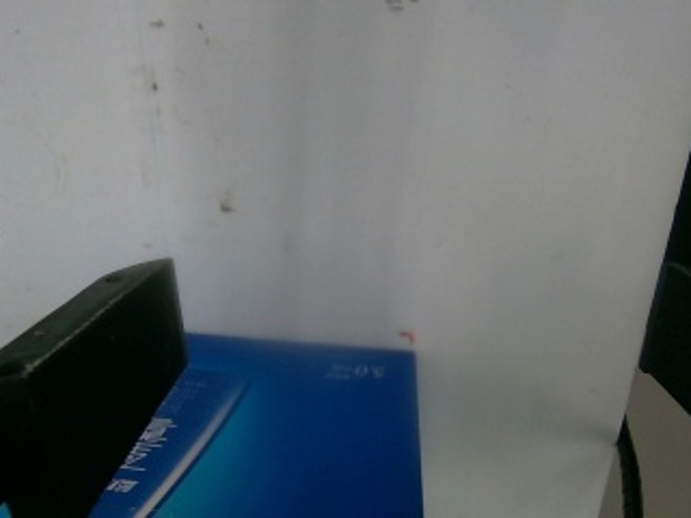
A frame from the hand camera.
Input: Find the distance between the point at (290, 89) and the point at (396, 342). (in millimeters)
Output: approx. 163 mm
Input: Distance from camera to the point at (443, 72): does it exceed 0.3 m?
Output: no
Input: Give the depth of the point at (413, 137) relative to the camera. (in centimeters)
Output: approx. 25.5 cm
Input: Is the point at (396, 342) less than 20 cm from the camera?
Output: no
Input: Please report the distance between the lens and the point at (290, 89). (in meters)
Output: approx. 0.255 m
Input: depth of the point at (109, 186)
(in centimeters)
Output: approx. 28.5 cm
